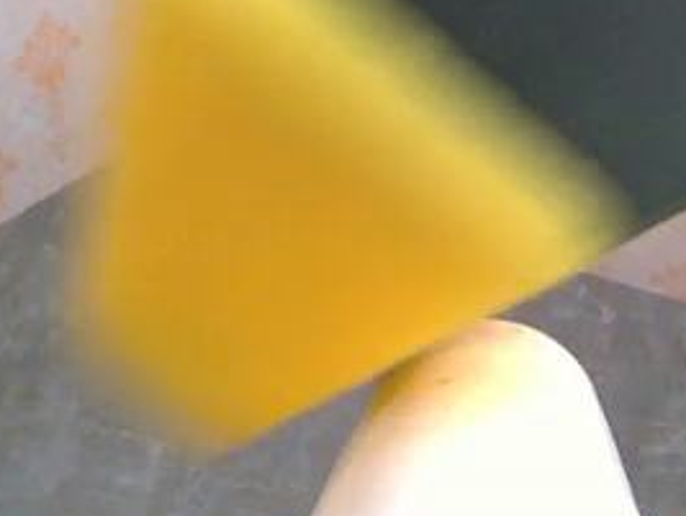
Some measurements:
1. which of the point at (432, 44) and the point at (178, 494) does the camera see from farther away
the point at (178, 494)
2. Looking at this photo, what's the depth of the point at (73, 219)? A rough figure will do.
70 centimeters
3. Please determine whether the point at (65, 460) is closer to the camera than the point at (178, 183). Return a boolean.
false
4. Along the viewing direction, how far away is the point at (450, 494)? A rough figure will do.
6 centimeters
5. If I'm looking through this camera, how far away is the point at (353, 301)? A rough figure will do.
6 centimeters
